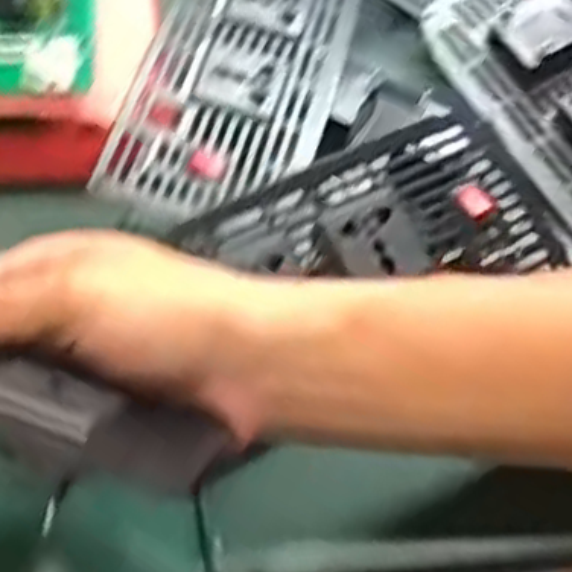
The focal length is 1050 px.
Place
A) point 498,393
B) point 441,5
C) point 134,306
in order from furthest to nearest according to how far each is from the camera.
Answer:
point 441,5
point 498,393
point 134,306

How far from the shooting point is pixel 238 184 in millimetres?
477

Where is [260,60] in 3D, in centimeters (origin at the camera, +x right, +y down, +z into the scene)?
(-1.2, -10.9, 50.2)

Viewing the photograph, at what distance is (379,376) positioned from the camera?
0.37 meters

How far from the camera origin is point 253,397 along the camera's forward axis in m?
0.35

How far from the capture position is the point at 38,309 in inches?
13.36

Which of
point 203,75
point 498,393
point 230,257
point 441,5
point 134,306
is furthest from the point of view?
point 441,5

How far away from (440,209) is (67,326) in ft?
0.67

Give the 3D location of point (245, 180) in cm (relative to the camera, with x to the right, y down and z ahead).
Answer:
(-1.9, -4.9, 48.0)

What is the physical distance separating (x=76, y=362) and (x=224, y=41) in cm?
22.3

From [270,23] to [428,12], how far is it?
0.299 feet

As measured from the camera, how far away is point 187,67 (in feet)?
1.62

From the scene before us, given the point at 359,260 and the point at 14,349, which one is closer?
the point at 14,349

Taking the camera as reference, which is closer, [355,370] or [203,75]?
[355,370]

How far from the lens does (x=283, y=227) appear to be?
0.45 m

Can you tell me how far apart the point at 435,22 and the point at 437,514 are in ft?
0.84

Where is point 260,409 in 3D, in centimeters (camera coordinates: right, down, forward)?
(-0.9, 4.1, 35.7)

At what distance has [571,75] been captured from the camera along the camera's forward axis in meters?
0.52

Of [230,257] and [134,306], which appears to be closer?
[134,306]

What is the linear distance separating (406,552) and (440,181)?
162mm

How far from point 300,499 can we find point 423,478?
0.05 metres

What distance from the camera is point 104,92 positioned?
47.5cm

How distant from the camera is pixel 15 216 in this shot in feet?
1.50
